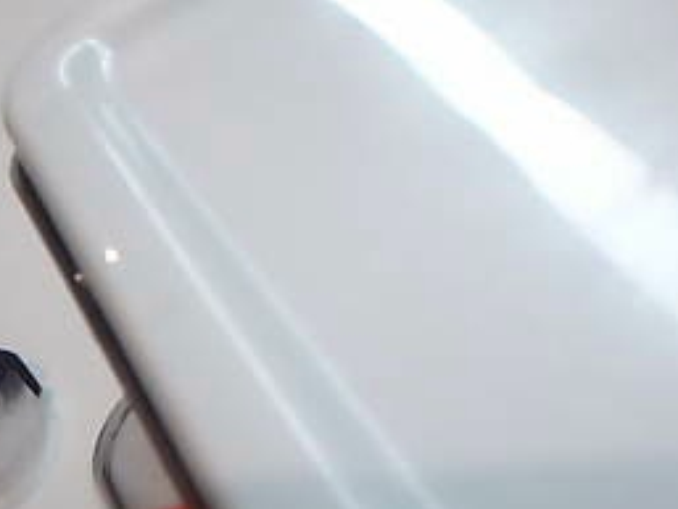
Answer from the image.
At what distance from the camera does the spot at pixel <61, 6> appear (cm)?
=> 55.1 cm
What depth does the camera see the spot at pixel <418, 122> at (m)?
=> 0.118 m
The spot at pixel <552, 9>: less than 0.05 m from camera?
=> No
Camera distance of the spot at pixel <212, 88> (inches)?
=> 5.2 in
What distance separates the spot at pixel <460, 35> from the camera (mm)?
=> 125 mm
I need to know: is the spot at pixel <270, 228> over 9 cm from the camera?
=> Yes
